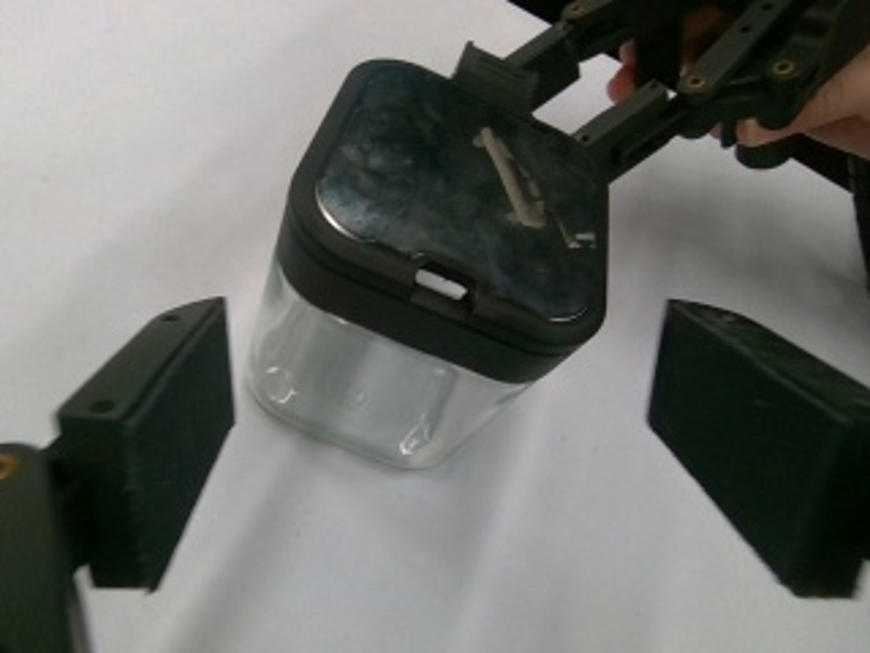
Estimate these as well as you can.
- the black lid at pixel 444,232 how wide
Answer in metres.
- 0.071 m
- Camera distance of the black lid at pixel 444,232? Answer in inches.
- 4.9 in
